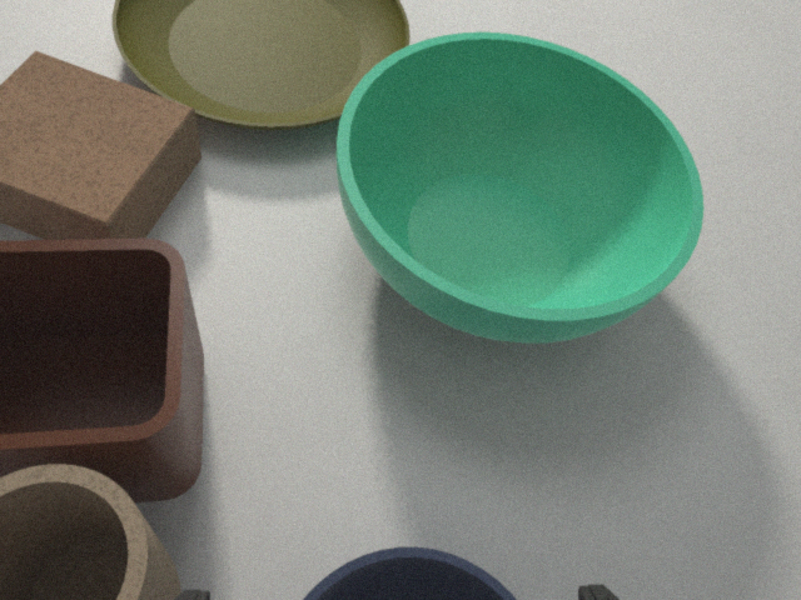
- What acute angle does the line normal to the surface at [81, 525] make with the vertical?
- 90 degrees
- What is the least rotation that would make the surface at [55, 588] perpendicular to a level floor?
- 90 degrees
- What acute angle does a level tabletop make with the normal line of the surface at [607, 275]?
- 44 degrees
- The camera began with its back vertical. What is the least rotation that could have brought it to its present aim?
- 58 degrees
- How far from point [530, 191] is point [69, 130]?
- 18.6 cm
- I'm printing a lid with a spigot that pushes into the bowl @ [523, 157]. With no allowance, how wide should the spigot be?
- 12.5 cm
